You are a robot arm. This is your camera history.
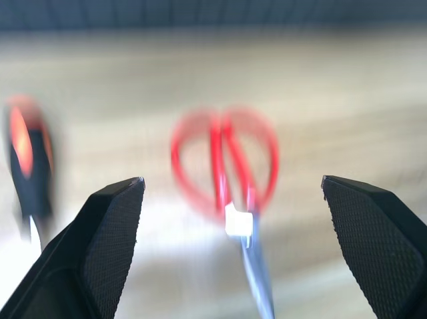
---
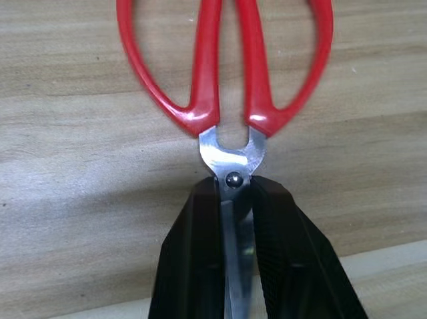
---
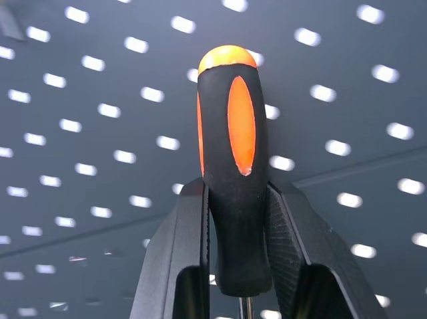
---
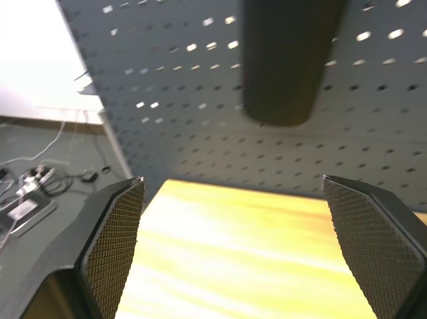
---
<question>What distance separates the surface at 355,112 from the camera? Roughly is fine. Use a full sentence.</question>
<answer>The distance between the lens and the surface at 355,112 is 28 cm.</answer>
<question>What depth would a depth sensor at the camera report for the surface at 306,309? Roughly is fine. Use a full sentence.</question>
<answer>The depth of the surface at 306,309 is 26 cm.</answer>
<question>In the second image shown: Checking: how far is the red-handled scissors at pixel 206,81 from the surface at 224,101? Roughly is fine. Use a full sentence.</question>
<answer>A string stretched from the red-handled scissors at pixel 206,81 to the surface at 224,101 would measure 1 cm.</answer>
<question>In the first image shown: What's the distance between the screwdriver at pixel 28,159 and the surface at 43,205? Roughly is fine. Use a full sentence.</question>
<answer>In the real scene, the screwdriver at pixel 28,159 and the surface at 43,205 are separated by 4 cm, point to point.</answer>
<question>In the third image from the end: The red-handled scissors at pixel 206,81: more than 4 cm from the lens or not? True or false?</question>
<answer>True</answer>
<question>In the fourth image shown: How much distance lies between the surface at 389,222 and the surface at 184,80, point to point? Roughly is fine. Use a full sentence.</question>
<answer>The real-world distance between the surface at 389,222 and the surface at 184,80 is approximately 28 cm.</answer>
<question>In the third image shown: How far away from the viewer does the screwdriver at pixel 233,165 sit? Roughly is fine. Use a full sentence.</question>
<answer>The image puts the screwdriver at pixel 233,165 at a depth of 8 cm.</answer>
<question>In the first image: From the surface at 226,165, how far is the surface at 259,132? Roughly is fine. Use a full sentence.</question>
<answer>The direct distance between the surface at 226,165 and the surface at 259,132 works out to 5 cm.</answer>
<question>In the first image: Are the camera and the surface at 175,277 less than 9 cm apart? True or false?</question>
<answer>False</answer>
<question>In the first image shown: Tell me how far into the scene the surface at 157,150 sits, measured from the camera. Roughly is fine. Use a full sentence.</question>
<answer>In camera coordinates, the surface at 157,150 has a depth of 22 cm.</answer>
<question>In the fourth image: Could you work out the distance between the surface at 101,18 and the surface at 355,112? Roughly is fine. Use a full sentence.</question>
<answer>The direct distance between the surface at 101,18 and the surface at 355,112 works out to 30 cm.</answer>
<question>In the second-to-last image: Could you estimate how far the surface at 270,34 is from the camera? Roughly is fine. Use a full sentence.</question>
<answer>Relative to the camera, the surface at 270,34 sits at a depth of 12 cm.</answer>
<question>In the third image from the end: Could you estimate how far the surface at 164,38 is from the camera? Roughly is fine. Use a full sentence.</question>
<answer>Looking through the camera, the surface at 164,38 is about 11 cm away.</answer>
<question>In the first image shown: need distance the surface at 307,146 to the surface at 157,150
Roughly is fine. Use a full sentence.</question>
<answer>A string stretched from the surface at 307,146 to the surface at 157,150 would measure 14 cm.</answer>
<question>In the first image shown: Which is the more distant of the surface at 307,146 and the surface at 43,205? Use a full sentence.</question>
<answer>Ranking the surface at 307,146 and the surface at 43,205 by depth, the farther comes out as the surface at 307,146.</answer>
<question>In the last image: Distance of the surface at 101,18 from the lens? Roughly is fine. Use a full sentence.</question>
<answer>Judging by eye, the surface at 101,18 is 30 cm from the camera.</answer>
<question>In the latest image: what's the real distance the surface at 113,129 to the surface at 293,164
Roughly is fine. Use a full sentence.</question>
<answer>The distance of the surface at 113,129 from the surface at 293,164 is about 30 cm.</answer>
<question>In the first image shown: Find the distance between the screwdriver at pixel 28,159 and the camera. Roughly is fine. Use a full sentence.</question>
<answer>The screwdriver at pixel 28,159 is at a depth of 19 cm.</answer>
